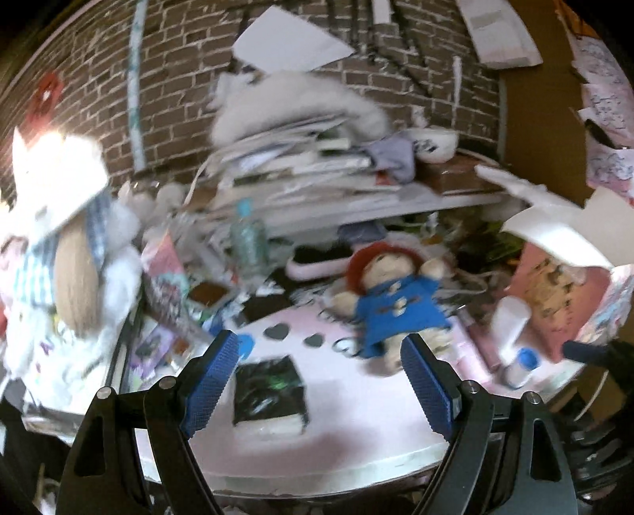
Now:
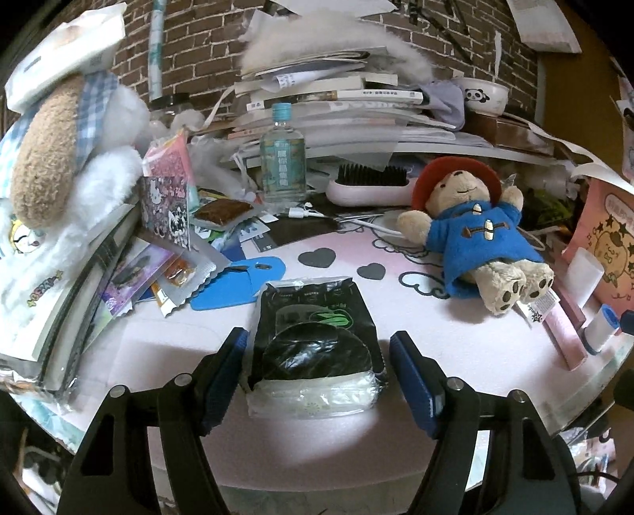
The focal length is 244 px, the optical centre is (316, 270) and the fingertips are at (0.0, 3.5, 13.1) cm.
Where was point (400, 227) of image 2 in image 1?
[335, 305]
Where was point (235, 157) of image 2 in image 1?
[213, 241]
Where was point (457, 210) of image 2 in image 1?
[378, 289]
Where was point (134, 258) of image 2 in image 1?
[149, 335]
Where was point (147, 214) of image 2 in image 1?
[151, 299]
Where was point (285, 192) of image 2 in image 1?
[255, 268]
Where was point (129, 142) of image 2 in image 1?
[127, 242]
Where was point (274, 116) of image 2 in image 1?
[239, 211]
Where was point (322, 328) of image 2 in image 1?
[269, 391]
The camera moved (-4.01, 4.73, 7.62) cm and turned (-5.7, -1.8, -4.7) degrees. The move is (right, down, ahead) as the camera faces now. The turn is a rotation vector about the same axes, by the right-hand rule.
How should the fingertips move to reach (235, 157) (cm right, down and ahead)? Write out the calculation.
Match in image 1: (213, 241)
Lens distortion: too large to triangulate
Depth ~ 25.9 cm
Right of the camera ~ -9.7 cm
Down from the camera ~ -13.6 cm
Offset = (right, down, depth) - fingertips = (-9.7, -13.6, 25.9) - (0.0, 3.5, 13.1) = (-9.7, -17.1, 12.8) cm
Would closing now pinch that exact spot? no
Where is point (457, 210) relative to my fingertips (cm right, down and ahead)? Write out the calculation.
Match in image 1: (378, 289)
Lens distortion: too large to triangulate
Depth ~ 16.1 cm
Right of the camera ~ 10.8 cm
Down from the camera ~ -4.6 cm
Offset = (right, down, depth) - fingertips = (10.8, -4.6, 16.1) - (0.0, 3.5, 13.1) = (10.8, -8.1, 3.0) cm
Would closing now pinch that exact spot? no
